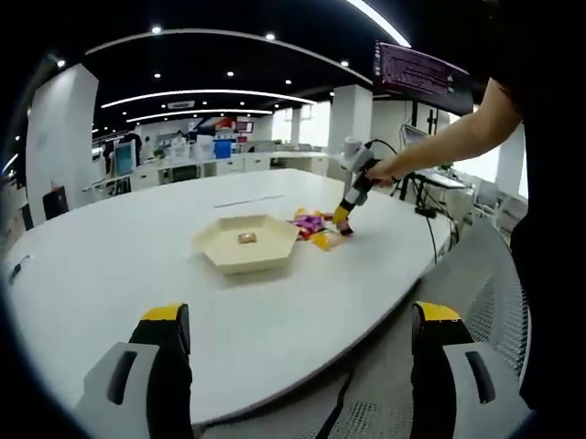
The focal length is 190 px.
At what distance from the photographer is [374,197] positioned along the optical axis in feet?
2.713

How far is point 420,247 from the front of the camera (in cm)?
41.9

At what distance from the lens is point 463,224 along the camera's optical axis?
1.752 m

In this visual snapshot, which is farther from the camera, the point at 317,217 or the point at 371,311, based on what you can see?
the point at 317,217

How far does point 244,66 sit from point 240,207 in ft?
13.730

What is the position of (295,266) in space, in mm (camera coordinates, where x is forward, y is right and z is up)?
(341, -10, -78)

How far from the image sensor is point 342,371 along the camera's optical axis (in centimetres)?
18.5

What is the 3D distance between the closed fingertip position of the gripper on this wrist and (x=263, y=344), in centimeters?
12.0

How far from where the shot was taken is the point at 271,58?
2.758 meters

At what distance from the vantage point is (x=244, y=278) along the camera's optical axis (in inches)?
11.80

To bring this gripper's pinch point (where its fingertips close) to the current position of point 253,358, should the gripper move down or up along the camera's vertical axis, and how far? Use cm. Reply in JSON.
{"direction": "down", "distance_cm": 10.0}

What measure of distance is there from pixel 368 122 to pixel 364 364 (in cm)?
485.4

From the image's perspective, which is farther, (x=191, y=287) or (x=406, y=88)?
(x=406, y=88)

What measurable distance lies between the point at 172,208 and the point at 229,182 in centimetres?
40.7

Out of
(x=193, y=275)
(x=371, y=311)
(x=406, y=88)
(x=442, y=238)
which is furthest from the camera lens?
(x=406, y=88)

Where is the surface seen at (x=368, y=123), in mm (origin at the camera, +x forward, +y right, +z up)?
(4003, 1623, 2387)

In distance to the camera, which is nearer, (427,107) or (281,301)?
(281,301)

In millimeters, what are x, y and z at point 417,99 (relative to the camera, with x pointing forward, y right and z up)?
(681, 573, 608)

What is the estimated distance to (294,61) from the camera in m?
2.886

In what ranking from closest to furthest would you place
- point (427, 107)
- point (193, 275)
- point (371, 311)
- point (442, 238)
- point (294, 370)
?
point (294, 370)
point (371, 311)
point (193, 275)
point (442, 238)
point (427, 107)

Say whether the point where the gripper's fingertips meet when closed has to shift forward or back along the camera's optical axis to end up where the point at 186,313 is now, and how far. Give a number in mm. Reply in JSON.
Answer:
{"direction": "back", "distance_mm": 34}

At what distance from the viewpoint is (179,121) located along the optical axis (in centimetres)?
482.5

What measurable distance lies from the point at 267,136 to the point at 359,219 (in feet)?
17.884

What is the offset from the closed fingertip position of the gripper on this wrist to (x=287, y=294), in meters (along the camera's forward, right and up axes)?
(0.149, -0.018, -0.057)

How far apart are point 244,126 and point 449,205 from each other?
505.7cm

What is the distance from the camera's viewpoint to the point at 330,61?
2576 mm

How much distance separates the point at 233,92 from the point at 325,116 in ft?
8.921
